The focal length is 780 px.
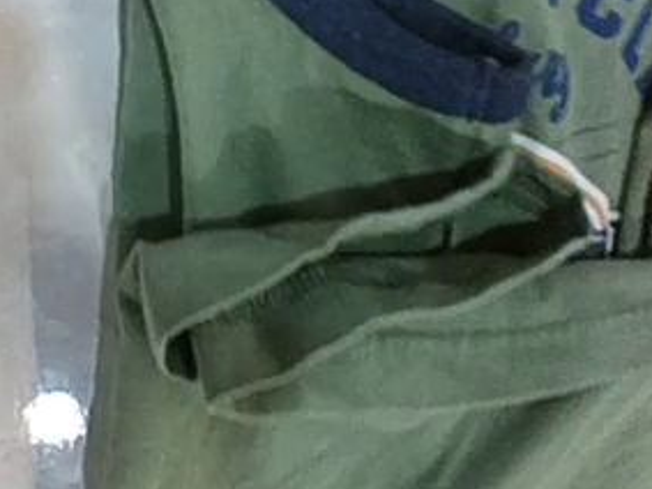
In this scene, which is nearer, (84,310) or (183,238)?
(183,238)

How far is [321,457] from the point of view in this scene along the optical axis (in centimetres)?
23.6

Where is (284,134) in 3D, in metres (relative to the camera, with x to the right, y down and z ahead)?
(-0.010, -0.028, 0.198)

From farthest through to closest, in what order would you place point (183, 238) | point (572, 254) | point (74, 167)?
point (572, 254) → point (74, 167) → point (183, 238)

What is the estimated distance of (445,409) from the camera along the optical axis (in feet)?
0.716

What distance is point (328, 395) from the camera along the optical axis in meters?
0.194

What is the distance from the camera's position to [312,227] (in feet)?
0.595

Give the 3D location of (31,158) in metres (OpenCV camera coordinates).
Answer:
(-0.076, -0.022, 0.192)

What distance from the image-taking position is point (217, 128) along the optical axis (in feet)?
0.609

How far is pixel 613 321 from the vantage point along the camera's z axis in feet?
0.814

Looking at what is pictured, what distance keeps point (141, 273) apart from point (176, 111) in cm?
4.0

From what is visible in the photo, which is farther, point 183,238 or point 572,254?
point 572,254

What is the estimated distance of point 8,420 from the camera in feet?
0.698

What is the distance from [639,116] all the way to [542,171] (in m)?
0.054

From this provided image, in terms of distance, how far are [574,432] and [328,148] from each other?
0.144m

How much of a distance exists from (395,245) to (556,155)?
0.065 meters

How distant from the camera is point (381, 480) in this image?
0.812 feet

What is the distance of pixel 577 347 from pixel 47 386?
0.532 ft

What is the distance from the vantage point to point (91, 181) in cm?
20.0

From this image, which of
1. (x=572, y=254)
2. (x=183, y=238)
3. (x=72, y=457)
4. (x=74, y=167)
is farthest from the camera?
(x=572, y=254)

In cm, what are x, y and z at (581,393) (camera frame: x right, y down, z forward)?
(8.9, 5.2, 26.2)

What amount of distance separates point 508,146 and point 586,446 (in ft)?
0.422

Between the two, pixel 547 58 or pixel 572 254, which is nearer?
pixel 547 58
